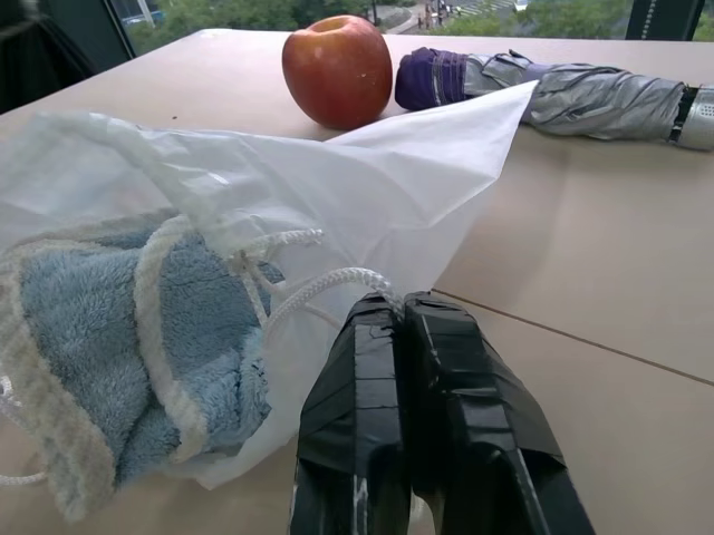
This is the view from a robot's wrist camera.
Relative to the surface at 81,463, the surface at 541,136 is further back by 19.6 centimeters.
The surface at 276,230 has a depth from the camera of 10.3 centimeters.
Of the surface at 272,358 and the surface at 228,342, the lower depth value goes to the surface at 272,358.
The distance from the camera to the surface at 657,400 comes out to 15.7 centimeters.
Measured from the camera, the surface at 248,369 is 14.6 centimeters away.
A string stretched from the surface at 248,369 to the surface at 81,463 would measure 5.2 centimeters.
